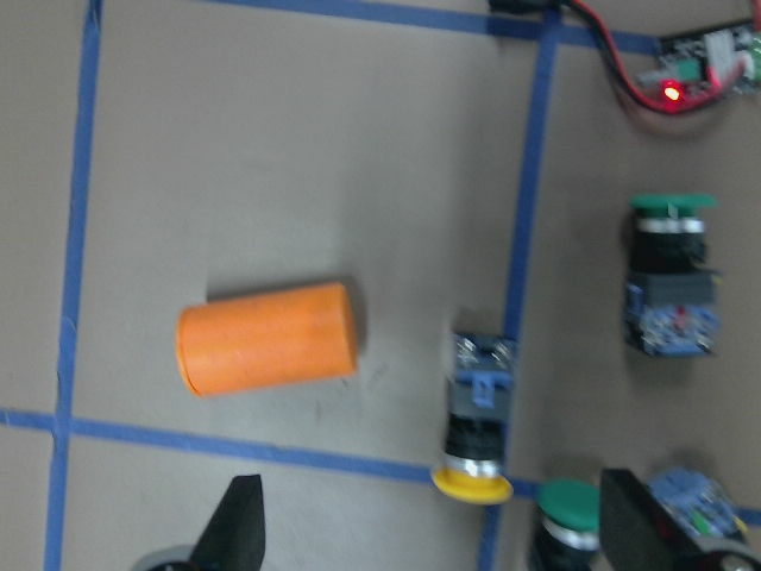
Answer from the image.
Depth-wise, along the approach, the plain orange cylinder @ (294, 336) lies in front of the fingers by 10.0 cm.
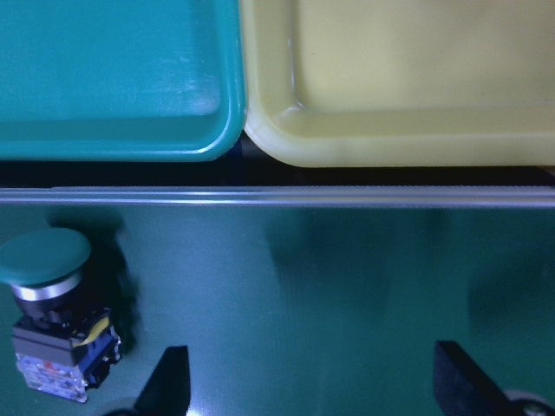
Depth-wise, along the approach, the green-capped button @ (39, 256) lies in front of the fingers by 2.3 cm.
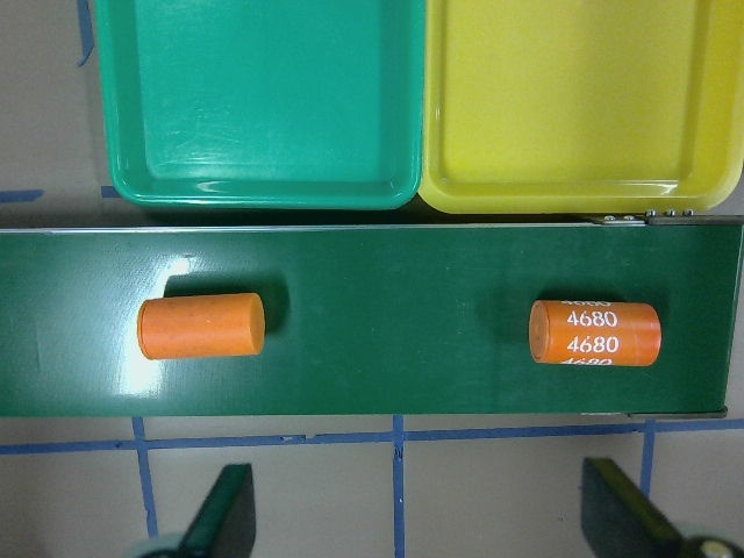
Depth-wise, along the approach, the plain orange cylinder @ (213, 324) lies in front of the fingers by 22.8 cm.
